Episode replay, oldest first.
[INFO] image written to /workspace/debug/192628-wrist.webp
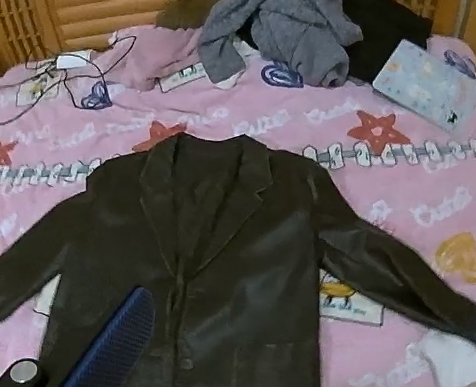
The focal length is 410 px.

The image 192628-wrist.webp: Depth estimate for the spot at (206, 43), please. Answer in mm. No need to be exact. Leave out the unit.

1140

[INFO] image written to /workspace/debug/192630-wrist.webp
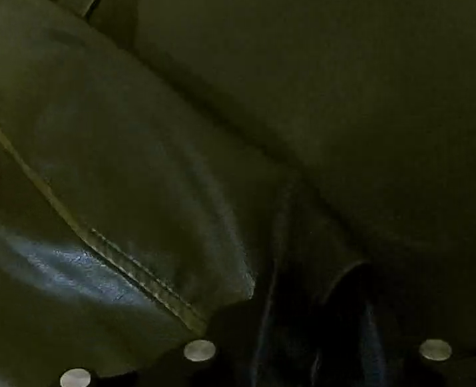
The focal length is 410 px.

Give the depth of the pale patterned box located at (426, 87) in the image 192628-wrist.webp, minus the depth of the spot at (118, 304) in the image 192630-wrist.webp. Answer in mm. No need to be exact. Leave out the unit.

954

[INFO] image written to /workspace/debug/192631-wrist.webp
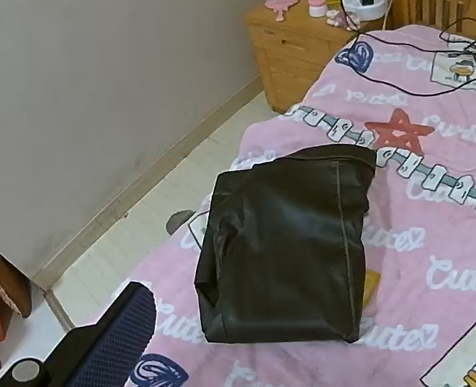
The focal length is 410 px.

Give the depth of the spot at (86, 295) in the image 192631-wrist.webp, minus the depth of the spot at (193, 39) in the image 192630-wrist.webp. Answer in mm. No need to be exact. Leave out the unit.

1291

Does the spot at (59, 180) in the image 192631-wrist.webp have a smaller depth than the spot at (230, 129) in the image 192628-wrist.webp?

No.

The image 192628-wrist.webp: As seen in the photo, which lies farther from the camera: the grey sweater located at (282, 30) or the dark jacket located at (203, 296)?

grey sweater

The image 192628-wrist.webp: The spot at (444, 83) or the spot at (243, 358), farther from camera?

spot at (444, 83)

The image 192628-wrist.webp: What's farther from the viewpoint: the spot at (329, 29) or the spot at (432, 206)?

spot at (329, 29)

